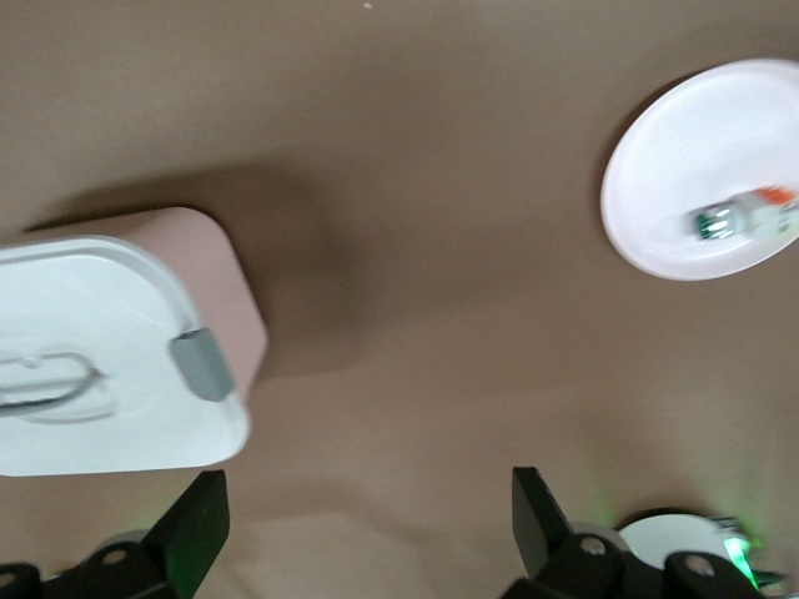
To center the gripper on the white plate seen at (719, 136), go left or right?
Right
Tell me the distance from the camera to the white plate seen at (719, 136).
0.398 m
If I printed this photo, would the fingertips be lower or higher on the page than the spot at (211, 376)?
Lower
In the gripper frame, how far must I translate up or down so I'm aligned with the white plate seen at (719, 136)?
Up by 0.169 m
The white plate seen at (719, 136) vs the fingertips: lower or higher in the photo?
Higher
